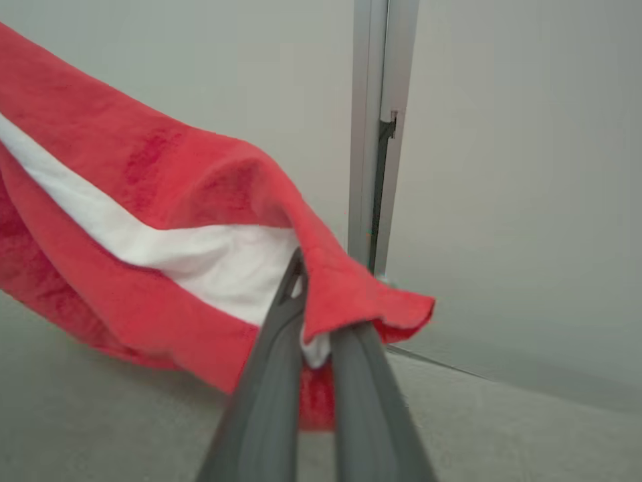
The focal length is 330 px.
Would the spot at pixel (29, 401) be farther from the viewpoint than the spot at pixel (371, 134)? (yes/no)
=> no
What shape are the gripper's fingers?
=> They are long and taper toward the tips.
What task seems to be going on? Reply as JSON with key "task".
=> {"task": "handling a piece of fabric"}
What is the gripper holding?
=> a red and white cloth
